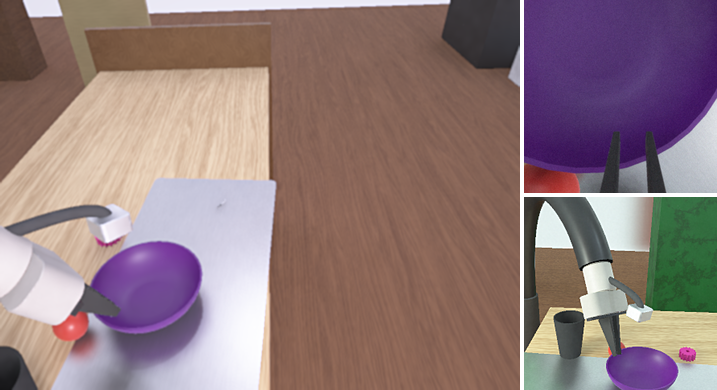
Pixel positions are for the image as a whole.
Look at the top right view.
Q: is the ball at (540,188) closer than 0.05m to the camera
Yes or no?
A: No
Q: Is the bowl at (599,62) set back farther from the camera than pixel (673,181)? Yes or no?
A: No
Q: How far away does pixel (642,41) sit from the point where this was shot? [meters] Leave out the unit.
A: 0.137
Q: i need the depth for pixel (688,170)
[meters] Leave out the unit.
A: 0.161
Q: Estimate depth: pixel (656,67). [meters] Leave out the unit.
A: 0.137
Q: Estimate the camera's range to pixel (604,123). [meters] Leave out the unit.
A: 0.130
Q: depth of pixel (656,33)
[meters] Leave out the unit.
A: 0.137
Q: Please compute the straight-line distance between the ball at (540,188) and pixel (656,33). [meters] Leave out the unit.
A: 0.114
